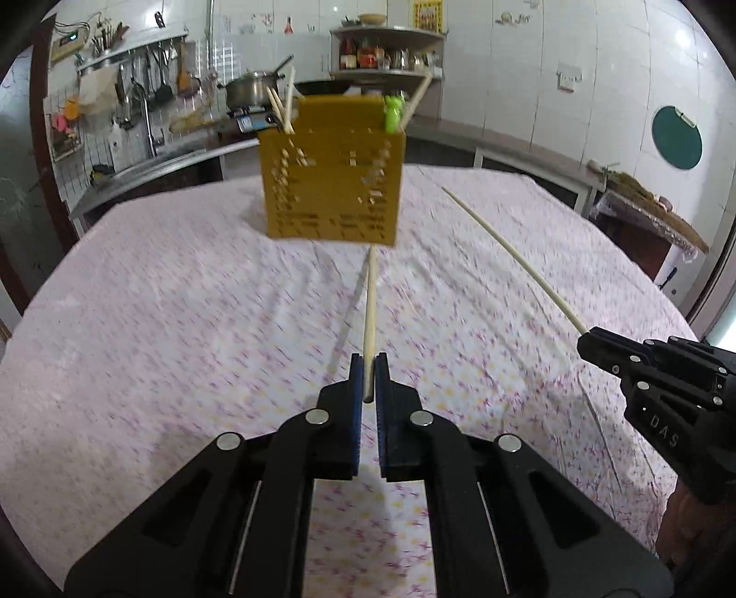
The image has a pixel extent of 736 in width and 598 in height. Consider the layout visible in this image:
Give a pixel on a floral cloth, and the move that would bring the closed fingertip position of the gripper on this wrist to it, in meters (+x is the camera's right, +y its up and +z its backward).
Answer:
[183, 322], offset (-0.168, 0.009, -0.088)

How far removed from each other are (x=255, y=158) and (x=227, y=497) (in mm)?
1188

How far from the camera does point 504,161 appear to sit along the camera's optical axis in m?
1.006

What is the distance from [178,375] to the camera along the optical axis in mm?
178

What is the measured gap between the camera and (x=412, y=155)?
54.55 inches

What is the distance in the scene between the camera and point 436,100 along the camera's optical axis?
158.5 cm

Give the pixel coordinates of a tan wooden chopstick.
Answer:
(369,313)

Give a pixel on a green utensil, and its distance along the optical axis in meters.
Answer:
[393,113], 0.288 meters

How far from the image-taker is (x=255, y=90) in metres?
0.920

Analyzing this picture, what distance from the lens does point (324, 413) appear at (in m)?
0.080

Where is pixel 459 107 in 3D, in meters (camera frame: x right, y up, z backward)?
(0.604, 1.222, -1.509)

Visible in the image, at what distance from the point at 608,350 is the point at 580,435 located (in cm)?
7.2

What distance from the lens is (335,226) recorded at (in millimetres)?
312

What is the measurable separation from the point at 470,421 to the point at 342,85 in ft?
5.073

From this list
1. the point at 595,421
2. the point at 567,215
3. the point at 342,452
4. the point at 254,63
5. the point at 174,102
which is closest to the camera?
the point at 342,452

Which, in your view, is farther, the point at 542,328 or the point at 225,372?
the point at 542,328

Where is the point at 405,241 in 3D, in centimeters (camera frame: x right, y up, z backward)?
(4.4, 6.2, -33.2)

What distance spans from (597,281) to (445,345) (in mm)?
265

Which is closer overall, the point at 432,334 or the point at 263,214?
the point at 432,334

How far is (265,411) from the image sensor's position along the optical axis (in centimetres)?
16.7
